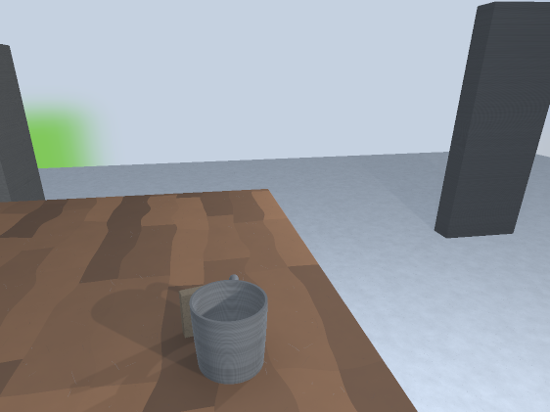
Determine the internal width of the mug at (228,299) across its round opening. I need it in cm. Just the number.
6.6
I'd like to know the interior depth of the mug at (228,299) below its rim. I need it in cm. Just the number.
6.5
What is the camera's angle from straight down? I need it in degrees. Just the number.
71
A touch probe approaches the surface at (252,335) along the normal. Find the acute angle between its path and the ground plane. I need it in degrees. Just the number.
2
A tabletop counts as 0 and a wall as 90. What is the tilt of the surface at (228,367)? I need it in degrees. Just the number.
86
